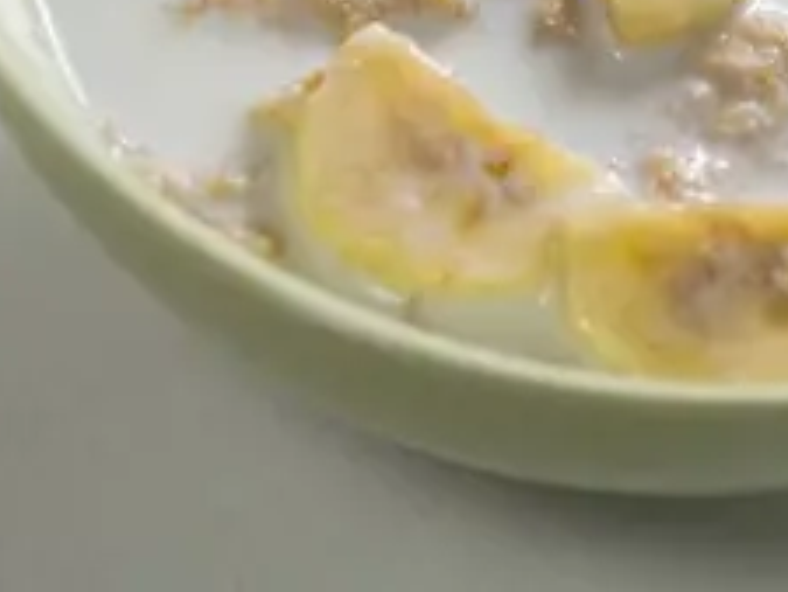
Q: Along the viewing direction, how far away is pixel (579, 267)?
A: 0.379 m
Q: From the camera, how far is the banana slice at (418, 176)?
A: 0.387 m
Q: what is distance of pixel (551, 110) to the camera
A: 0.405 m
Q: Taking depth into account, what's the distance between pixel (674, 334) and the banana slice at (418, 176)?
A: 0.029 m
Q: Could you estimate how far pixel (106, 99) is from the camera?
A: 0.401 m
Q: distance from camera to pixel (674, 334)?
A: 0.377 m
